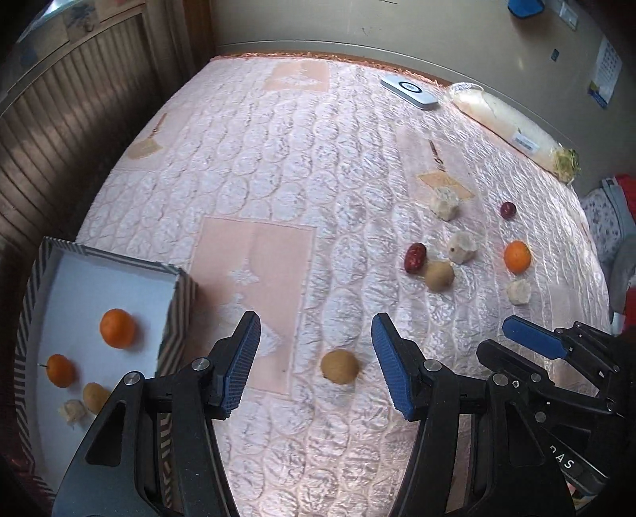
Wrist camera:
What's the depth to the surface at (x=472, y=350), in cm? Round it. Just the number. 17
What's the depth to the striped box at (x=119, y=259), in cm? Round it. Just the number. 15
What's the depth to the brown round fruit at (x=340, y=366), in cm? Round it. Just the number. 14
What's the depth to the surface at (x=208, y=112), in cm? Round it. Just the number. 28
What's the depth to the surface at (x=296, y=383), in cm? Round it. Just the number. 16
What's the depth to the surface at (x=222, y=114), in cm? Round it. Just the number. 28
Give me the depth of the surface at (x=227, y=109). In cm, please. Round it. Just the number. 28
